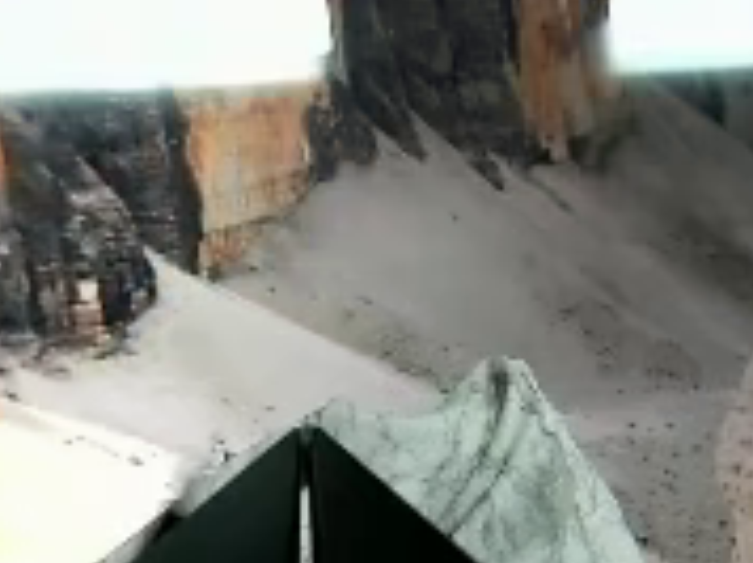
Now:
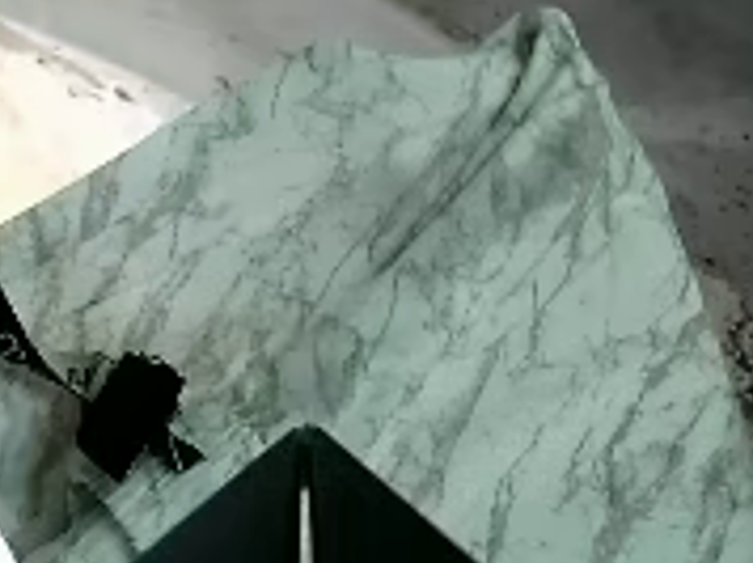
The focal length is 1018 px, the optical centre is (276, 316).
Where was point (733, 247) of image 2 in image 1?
[663, 526]
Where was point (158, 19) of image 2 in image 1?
[164, 398]
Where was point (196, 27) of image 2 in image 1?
[195, 401]
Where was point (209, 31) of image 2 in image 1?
[206, 403]
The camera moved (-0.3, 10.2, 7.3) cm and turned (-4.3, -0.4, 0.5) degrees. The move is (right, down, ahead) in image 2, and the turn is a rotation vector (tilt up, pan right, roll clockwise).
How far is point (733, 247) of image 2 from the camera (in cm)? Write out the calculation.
In image 1: (663, 526)
Lens distortion: small
Corrected for the turn = (663, 526) rotated by (4.3, 0.4, -0.5) degrees = (668, 445)
Shift in y = 445 − 247 = 198 px
Pixels from centre = 445 − 316 = 129 px
Depth = (focal length × move down − pixels from centre × move ahead) ÷ shift = (1018 × 10.2 − 129 × 7.3) ÷ 198 = (10383.6 − 941.7) ÷ 198 = 9441.9 ÷ 198 = 47.7 cm
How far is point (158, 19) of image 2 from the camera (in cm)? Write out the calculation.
In image 1: (164, 398)
Lens distortion: small
Corrected for the turn = (164, 398) rotated by (4.3, 0.4, -0.5) degrees = (172, 322)
Shift in y = 322 − 19 = 303 px
Pixels from centre = 322 − 316 = 6 px
Depth = (focal length × move down − pixels from centre × move ahead) ÷ shift = (1018 × 10.2 − 6 × 7.3) ÷ 303 = (10383.6 − 43.8) ÷ 303 = 10339.8 ÷ 303 = 34.1 cm
